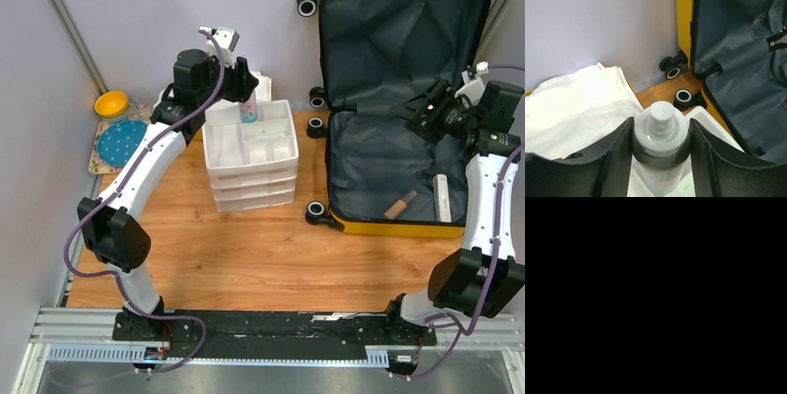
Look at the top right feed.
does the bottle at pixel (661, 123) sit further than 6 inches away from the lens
No.

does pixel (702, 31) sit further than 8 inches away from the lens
Yes.

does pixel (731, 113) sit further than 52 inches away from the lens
No.

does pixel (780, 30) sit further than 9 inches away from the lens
Yes.

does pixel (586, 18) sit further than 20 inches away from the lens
No.

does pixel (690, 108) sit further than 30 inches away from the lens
No.

